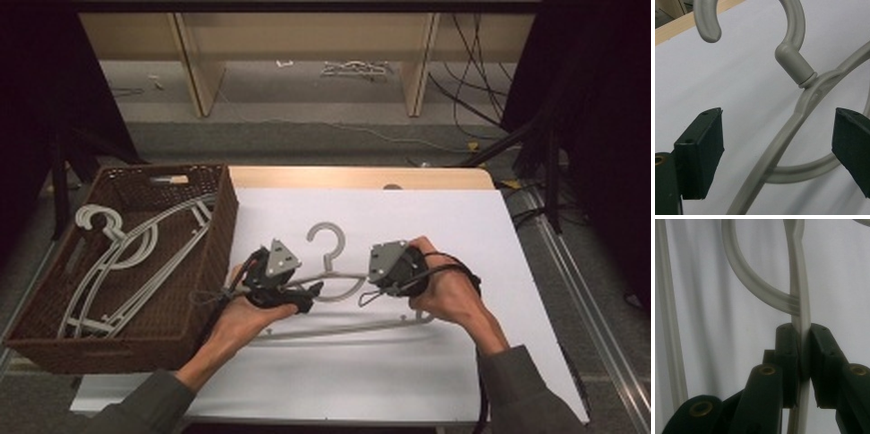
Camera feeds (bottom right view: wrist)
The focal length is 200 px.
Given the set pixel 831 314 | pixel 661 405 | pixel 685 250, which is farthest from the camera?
pixel 831 314

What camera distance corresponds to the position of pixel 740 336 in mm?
185

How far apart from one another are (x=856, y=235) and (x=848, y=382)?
265 mm

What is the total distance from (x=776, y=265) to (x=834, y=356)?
0.16 meters

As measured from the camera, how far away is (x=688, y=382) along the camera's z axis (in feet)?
0.54

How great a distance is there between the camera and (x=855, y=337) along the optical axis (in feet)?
0.74

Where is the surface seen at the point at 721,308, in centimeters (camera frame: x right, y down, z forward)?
(-3.7, -1.7, 18.4)

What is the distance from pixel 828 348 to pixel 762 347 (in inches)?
4.72

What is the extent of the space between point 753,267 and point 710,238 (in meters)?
0.05

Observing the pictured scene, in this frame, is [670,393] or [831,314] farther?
[831,314]

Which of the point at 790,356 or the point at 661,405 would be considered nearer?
the point at 790,356

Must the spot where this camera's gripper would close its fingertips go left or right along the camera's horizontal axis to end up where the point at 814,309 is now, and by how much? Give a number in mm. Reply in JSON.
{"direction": "right", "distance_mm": 37}

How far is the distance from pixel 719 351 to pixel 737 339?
19 millimetres

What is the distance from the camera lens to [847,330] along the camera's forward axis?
0.22 meters

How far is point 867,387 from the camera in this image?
0.06 m

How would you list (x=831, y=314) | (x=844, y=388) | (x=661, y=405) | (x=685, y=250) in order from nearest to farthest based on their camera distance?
(x=844, y=388) < (x=661, y=405) < (x=685, y=250) < (x=831, y=314)

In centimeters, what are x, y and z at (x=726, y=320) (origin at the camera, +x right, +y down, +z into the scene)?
(-3.3, -0.5, 18.3)

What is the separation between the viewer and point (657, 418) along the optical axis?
0.509ft

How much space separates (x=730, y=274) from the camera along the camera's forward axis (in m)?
0.19

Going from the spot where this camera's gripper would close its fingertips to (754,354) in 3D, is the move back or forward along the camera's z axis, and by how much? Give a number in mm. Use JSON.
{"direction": "forward", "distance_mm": 75}

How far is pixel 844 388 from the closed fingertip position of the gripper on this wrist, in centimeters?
5.1

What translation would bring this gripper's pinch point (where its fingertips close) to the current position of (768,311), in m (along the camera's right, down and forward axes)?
(-0.014, -0.021, 0.086)

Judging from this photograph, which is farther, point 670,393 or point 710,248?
point 710,248

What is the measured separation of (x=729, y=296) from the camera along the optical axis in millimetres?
188

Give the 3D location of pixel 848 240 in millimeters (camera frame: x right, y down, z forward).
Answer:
(116, -116, 249)

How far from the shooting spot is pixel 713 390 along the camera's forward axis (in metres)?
0.17

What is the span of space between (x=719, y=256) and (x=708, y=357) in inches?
3.74
